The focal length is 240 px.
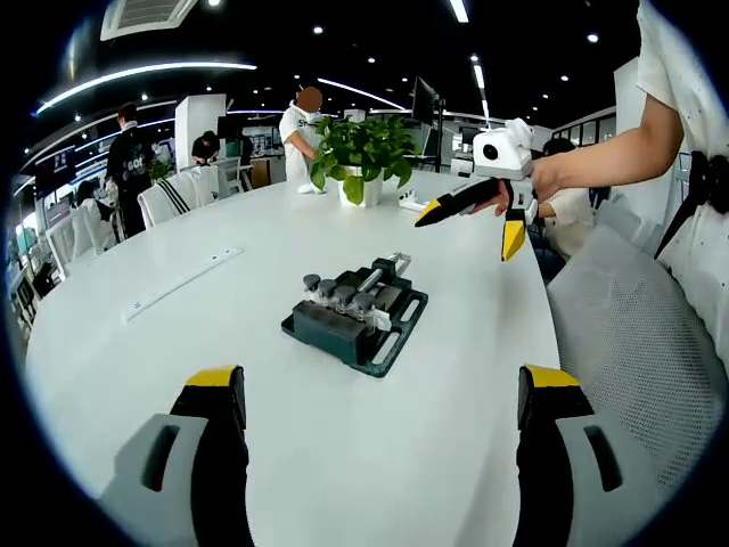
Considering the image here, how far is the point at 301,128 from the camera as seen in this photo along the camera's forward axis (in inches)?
52.16

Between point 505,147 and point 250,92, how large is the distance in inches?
244.36

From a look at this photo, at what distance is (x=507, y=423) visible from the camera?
0.534ft

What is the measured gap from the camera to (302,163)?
1.398 meters

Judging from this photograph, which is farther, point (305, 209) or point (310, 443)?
point (305, 209)

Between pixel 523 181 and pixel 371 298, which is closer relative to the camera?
pixel 371 298

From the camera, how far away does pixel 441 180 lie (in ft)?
4.305

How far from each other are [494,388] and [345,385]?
15.0 cm

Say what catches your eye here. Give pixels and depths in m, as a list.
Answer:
- vise (355, 316): 0.231 m

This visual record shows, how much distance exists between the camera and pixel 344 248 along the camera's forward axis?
1.547 ft

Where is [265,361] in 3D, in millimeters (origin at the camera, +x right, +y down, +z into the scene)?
(-117, 100, 221)

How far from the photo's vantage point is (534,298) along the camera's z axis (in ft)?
1.114

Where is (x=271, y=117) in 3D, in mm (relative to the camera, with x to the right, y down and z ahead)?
(-2789, -3981, 5046)

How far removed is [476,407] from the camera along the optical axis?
18.3 centimetres

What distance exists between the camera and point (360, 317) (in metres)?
0.228

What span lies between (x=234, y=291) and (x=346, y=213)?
0.424 meters

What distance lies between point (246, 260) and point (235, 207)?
1.613 ft

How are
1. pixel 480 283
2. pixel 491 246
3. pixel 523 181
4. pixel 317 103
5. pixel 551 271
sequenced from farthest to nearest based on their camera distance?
pixel 317 103, pixel 551 271, pixel 491 246, pixel 480 283, pixel 523 181
